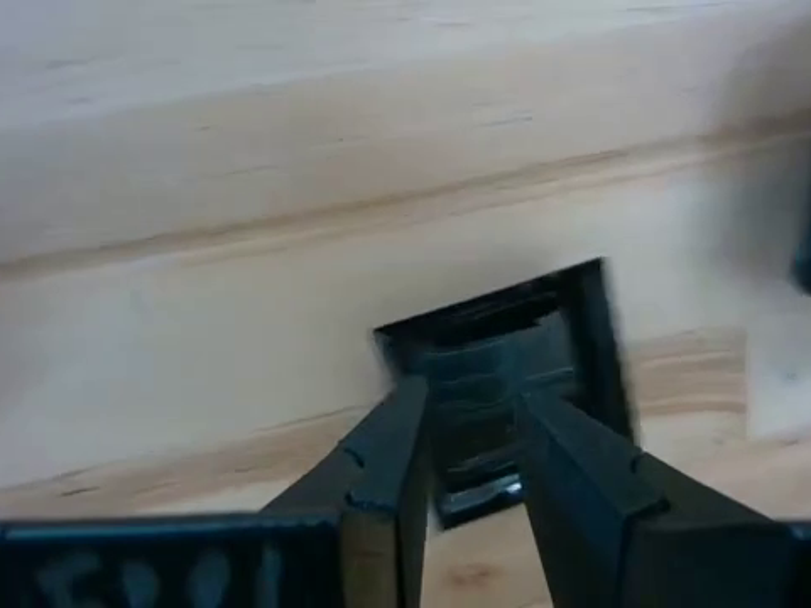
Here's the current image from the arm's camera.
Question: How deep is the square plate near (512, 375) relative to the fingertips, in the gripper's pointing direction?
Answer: around 4.2 cm

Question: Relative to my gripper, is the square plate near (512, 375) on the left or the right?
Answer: right

